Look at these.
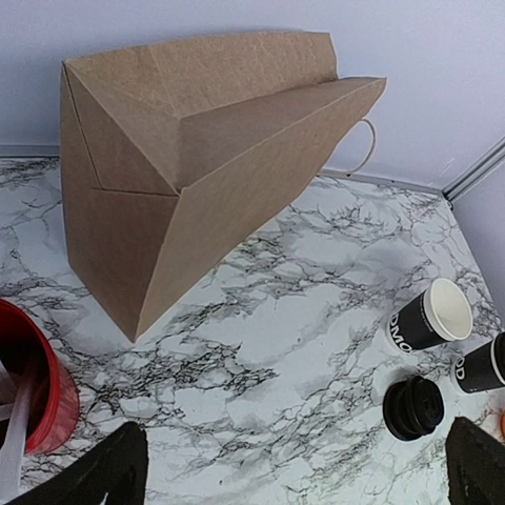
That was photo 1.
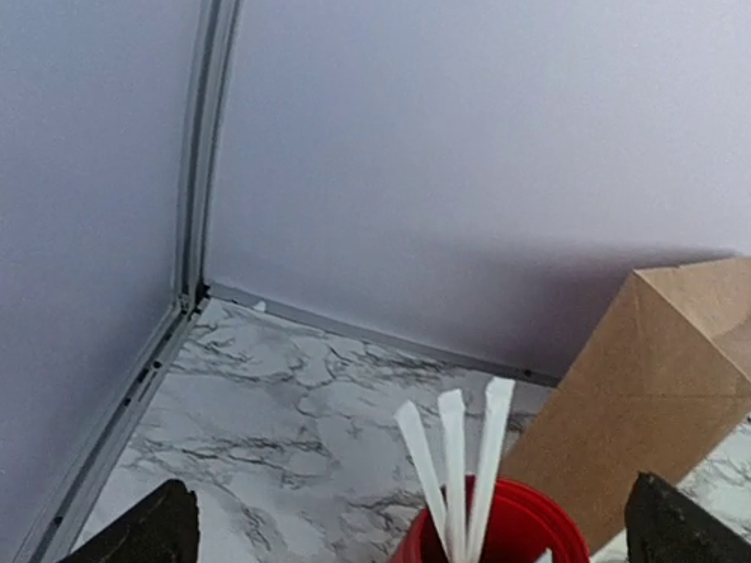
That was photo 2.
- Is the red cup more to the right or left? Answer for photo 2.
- right
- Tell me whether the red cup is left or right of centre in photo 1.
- left
